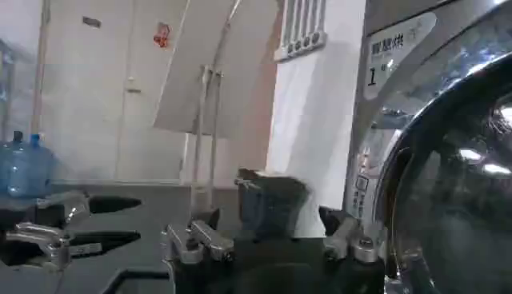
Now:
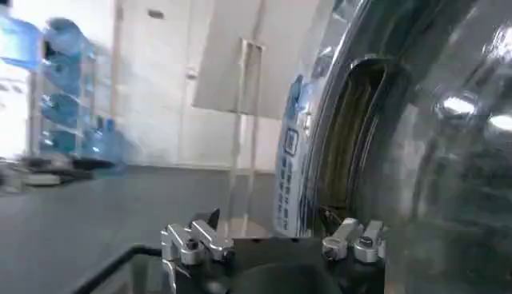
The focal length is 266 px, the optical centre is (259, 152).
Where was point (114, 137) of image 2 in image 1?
[41, 154]
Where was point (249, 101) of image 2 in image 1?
[209, 123]
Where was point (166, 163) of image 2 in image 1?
[100, 181]
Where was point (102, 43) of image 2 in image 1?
[23, 47]
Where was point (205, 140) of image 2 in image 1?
[145, 156]
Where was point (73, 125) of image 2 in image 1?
out of view
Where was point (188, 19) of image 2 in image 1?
[128, 31]
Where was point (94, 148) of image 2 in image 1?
[12, 167]
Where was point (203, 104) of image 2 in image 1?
[162, 125]
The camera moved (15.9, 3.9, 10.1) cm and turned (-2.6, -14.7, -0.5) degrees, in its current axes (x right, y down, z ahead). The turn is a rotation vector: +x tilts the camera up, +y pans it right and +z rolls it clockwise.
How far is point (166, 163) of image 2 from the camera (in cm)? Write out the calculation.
Match in image 1: (100, 181)
Lens distortion: small
With the camera's turn undone = (100, 181) rotated by (2.6, 14.7, 0.5) degrees = (182, 165)
Disparity in x = 182 − 166 = 16 px
Pixels from centre = 182 − 259 = -77 px
Depth = (focal length × move right − pixels from centre × move ahead) ÷ disparity = (266 × 15.9 − (-77) × 10.1) ÷ 16 = (4229.4 − (-777.7)) ÷ 16 = 5007.1 ÷ 16 = 312.9 cm
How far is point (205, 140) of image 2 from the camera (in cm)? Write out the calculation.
Match in image 1: (145, 156)
Lens distortion: small
With the camera's turn undone = (145, 156) rotated by (2.6, 14.7, 0.5) degrees = (219, 143)
Disparity in x = 219 − 205 = 14 px
Pixels from centre = 219 − 259 = -40 px
Depth = (focal length × move right − pixels from centre × move ahead) ÷ disparity = (266 × 15.9 − (-40) × 10.1) ÷ 14 = (4229.4 − (-404)) ÷ 14 = 4633.4 ÷ 14 = 331.0 cm
